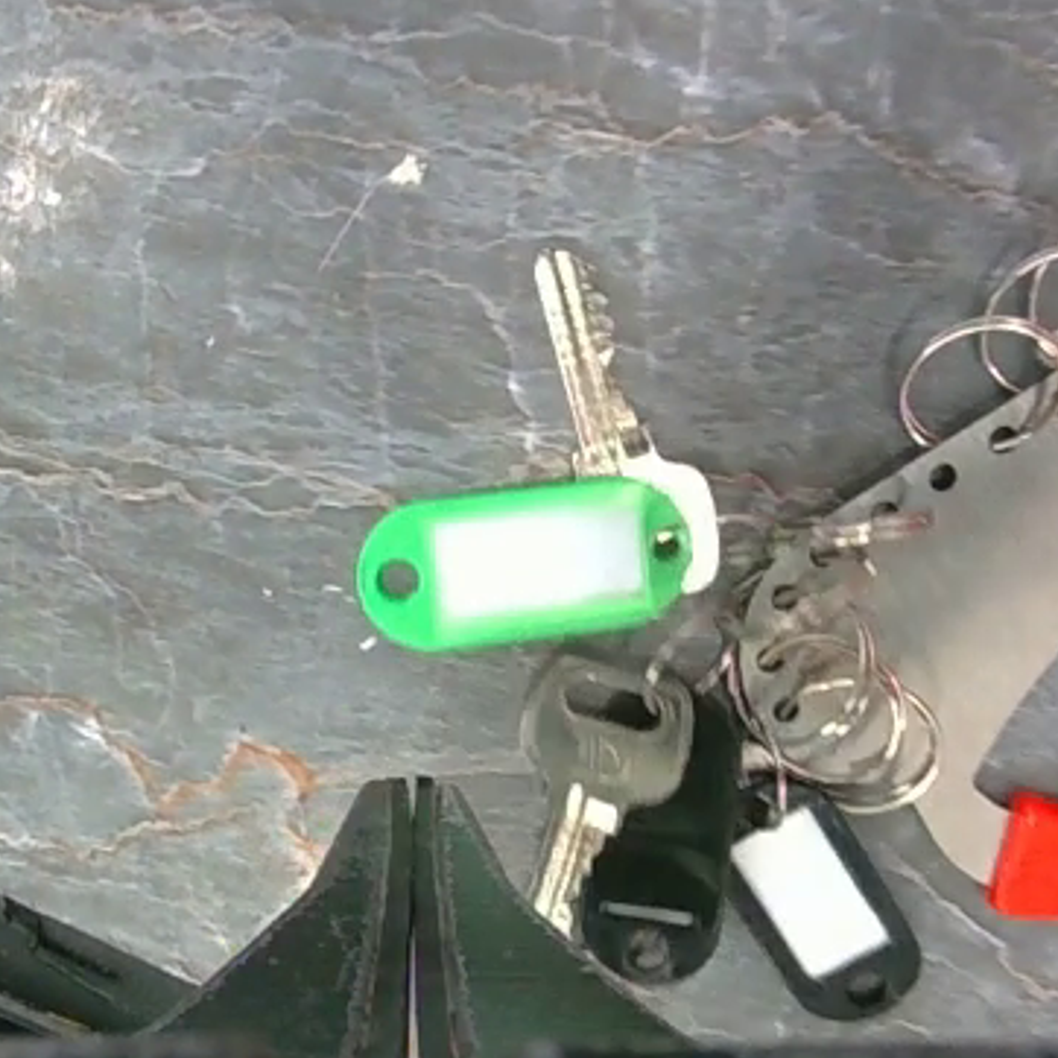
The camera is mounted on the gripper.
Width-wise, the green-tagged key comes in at 0.022m.
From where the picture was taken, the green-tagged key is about 0.185m away.
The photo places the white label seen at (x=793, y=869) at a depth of 0.199m.
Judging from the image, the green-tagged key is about 0.049m long.
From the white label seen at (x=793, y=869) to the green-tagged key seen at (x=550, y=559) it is 0.064m.
